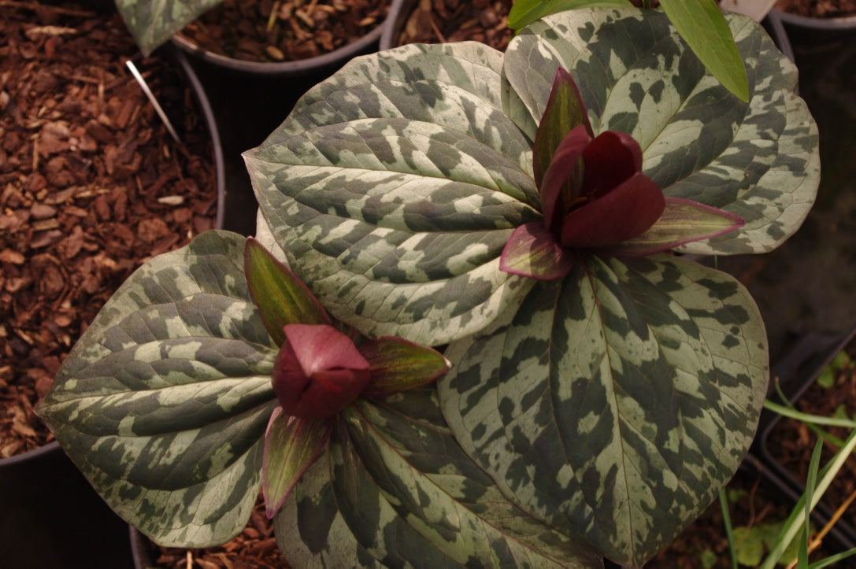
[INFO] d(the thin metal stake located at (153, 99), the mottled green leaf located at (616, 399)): 283 millimeters
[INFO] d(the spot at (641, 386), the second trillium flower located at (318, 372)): 115 millimeters
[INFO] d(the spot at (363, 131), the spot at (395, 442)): 115 millimeters
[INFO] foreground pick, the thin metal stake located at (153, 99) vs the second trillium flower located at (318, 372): the second trillium flower
